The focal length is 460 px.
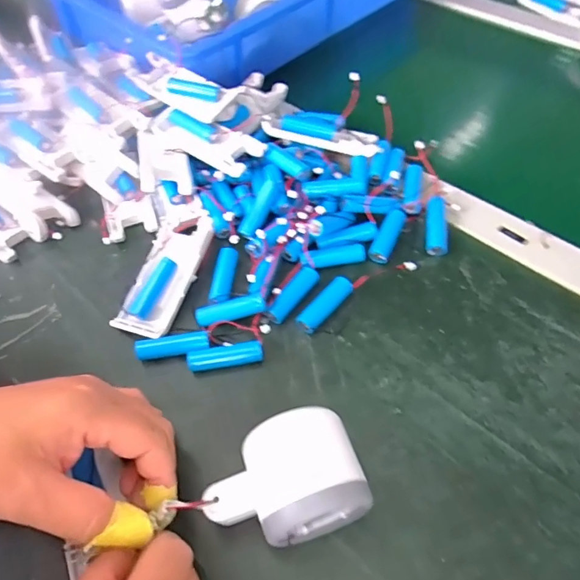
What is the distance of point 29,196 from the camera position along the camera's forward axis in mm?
398

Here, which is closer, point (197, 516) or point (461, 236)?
point (197, 516)

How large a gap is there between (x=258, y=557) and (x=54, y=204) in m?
0.324

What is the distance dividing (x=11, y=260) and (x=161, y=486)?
9.75 inches

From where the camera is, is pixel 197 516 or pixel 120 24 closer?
pixel 197 516

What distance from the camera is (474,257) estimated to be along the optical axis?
1.209ft

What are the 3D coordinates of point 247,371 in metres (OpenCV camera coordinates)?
(-0.030, 0.057, 0.320)

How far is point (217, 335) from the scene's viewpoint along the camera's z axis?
1.092 feet

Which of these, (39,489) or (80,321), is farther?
(80,321)

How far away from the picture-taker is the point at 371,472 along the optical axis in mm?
278

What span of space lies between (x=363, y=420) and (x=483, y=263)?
166 millimetres

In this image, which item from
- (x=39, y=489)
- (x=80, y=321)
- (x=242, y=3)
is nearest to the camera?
(x=39, y=489)

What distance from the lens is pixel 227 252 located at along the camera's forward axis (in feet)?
1.187

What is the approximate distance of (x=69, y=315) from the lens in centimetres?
34.9

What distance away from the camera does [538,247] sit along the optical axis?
0.369 m

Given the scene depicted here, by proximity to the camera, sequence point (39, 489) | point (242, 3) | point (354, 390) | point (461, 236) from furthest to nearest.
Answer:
1. point (242, 3)
2. point (461, 236)
3. point (354, 390)
4. point (39, 489)

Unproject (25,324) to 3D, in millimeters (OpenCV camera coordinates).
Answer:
(-200, 26, 345)

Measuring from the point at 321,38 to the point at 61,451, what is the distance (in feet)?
1.711

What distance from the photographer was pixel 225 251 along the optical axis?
362 mm

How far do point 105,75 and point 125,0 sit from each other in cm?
12.2

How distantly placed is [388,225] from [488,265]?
0.086 metres

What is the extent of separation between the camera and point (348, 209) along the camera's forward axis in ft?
1.241

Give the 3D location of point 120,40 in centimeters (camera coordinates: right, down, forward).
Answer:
(-16.4, -24.2, 44.6)
